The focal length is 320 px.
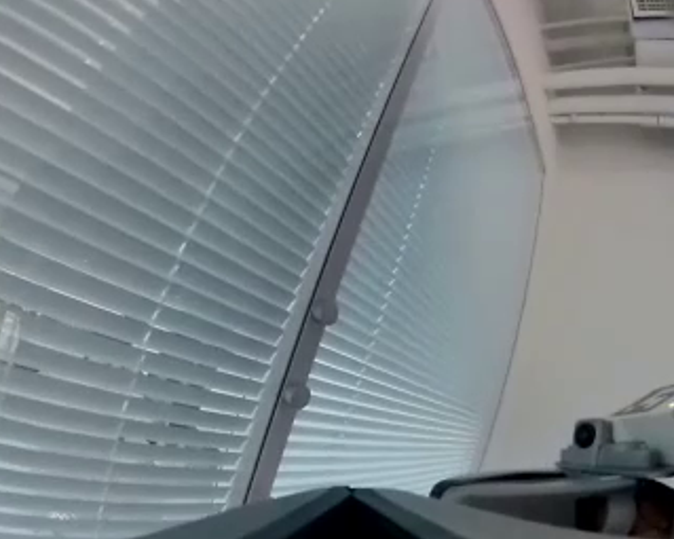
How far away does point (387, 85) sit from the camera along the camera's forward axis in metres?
0.505

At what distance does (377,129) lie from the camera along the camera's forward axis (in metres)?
0.481

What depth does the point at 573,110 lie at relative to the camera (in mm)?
1512

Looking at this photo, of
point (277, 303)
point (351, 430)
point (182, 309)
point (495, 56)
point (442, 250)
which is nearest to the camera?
point (182, 309)

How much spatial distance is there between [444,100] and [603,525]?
754mm

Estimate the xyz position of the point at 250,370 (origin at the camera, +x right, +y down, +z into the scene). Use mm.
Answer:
(-99, 113, 342)

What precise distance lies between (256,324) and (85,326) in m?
0.174

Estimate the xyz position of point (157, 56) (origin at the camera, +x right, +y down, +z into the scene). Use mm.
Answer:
(-167, -208, 262)

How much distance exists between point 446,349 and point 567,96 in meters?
1.811

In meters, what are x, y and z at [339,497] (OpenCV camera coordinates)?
(0.000, 0.072, 0.085)

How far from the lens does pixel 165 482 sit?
26.3 cm

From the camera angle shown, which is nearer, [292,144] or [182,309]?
[182,309]

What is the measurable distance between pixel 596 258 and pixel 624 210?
0.352 metres

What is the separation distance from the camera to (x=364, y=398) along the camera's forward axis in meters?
0.499

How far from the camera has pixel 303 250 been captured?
39.4 cm

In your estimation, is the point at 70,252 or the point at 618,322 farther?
the point at 618,322

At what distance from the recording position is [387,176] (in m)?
0.512

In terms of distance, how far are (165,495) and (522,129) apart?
1.508 meters

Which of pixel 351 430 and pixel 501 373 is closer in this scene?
pixel 351 430

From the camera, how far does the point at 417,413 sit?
63.8cm

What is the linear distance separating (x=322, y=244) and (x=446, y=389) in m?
0.551

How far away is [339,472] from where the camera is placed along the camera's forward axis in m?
0.459

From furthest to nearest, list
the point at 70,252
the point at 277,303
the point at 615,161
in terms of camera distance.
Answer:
the point at 615,161 → the point at 277,303 → the point at 70,252
